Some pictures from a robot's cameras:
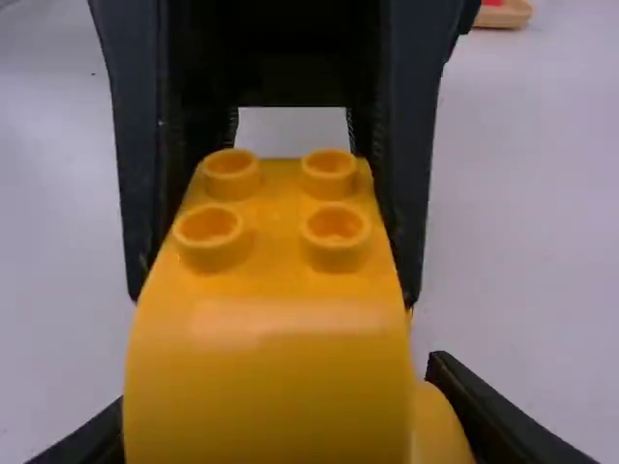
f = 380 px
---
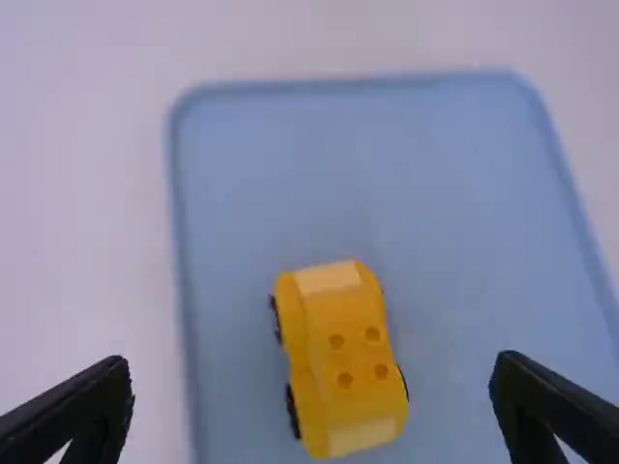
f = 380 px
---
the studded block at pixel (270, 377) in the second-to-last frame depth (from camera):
4 centimeters
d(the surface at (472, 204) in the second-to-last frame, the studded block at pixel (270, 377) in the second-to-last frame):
15 centimeters
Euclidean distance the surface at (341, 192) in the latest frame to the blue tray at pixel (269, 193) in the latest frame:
5 centimeters
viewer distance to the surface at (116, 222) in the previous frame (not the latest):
15 centimeters
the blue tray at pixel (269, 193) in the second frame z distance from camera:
24 centimeters
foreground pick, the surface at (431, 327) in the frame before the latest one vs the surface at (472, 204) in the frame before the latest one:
the surface at (431, 327) in the frame before the latest one
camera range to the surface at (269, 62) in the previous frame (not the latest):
11 centimeters
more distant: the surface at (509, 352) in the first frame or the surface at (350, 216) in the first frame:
the surface at (509, 352) in the first frame
